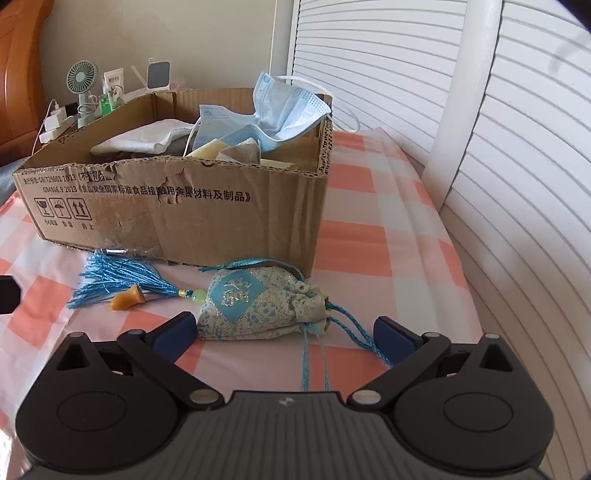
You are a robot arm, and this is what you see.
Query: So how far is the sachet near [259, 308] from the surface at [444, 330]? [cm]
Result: 12.0 cm
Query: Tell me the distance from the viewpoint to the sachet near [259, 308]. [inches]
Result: 5.5 in
